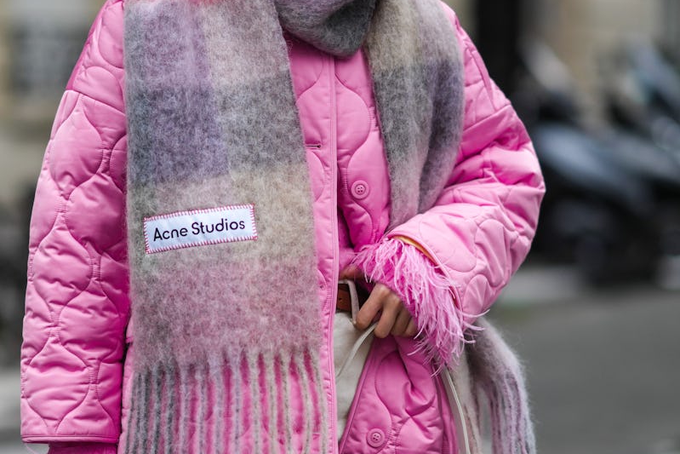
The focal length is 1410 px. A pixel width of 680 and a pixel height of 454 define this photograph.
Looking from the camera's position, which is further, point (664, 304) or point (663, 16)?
point (663, 16)

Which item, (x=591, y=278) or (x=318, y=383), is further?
(x=591, y=278)

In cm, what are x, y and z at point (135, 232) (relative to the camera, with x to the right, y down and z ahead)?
(-29, 1, 200)

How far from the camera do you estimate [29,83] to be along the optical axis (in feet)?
40.6

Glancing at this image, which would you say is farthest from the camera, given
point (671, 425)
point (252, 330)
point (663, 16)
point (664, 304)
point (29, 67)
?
point (663, 16)

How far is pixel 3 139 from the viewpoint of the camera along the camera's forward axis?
1190cm

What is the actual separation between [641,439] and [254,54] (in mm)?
4243

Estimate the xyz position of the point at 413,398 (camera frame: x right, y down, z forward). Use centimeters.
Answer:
(11, 26, 213)

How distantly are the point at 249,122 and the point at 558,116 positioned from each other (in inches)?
327

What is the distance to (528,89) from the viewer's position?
10113 millimetres

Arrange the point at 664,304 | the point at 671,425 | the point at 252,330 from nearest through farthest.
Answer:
1. the point at 252,330
2. the point at 671,425
3. the point at 664,304

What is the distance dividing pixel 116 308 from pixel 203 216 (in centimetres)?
22

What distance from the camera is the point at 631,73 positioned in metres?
10.5

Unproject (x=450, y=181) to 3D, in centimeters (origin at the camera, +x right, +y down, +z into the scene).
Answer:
(18, -7, 227)

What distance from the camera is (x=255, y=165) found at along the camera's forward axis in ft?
6.55

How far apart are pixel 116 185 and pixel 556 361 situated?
18.7 ft

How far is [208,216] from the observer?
1.98 meters

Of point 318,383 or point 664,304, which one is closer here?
point 318,383

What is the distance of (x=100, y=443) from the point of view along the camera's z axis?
81.7 inches

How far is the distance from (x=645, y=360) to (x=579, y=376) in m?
0.51

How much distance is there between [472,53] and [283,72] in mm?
409

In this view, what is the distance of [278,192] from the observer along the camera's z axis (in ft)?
6.55

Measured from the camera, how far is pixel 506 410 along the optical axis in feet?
7.49
